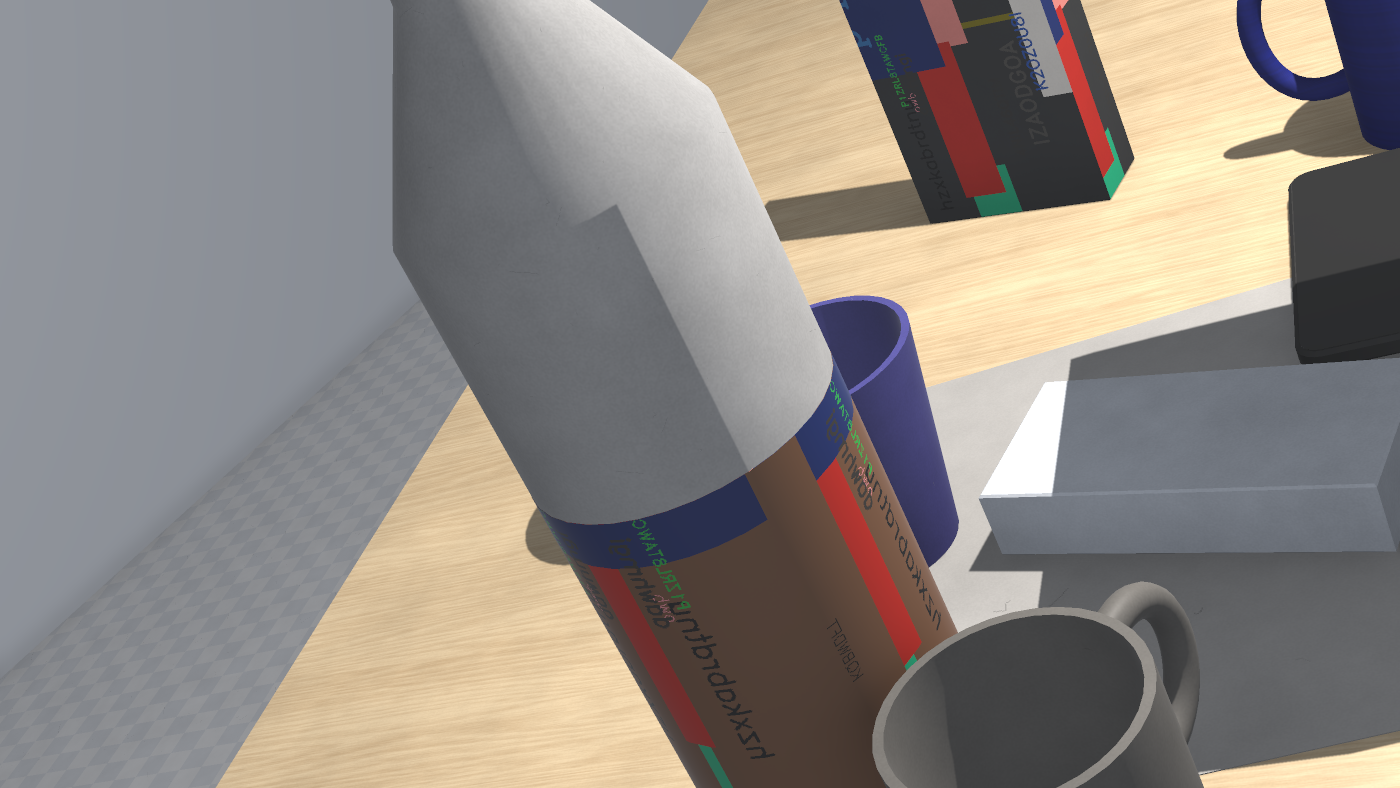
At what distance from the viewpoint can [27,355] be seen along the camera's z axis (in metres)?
2.83

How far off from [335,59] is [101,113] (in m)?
0.48

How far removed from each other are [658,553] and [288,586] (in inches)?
89.94

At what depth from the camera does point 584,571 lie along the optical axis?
1.581 feet

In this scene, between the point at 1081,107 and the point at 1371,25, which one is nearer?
the point at 1371,25

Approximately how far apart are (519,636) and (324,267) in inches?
102.18

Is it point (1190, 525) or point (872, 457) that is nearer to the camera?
point (872, 457)

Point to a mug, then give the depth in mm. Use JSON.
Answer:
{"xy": [1049, 702], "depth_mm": 499}

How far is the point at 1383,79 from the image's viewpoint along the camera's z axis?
752 mm

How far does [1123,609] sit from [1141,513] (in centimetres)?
12.5

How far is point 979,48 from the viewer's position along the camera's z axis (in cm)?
82.3

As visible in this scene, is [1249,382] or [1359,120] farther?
[1359,120]

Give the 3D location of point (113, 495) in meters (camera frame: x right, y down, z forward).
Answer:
(-0.933, 0.162, 2.941)

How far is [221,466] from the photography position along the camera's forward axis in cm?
308.9

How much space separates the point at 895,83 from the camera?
85.5 cm

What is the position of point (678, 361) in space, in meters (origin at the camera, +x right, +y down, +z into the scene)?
(-0.005, -0.008, 0.437)

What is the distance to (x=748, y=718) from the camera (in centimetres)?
48.5

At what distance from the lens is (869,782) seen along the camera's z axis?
0.50 meters
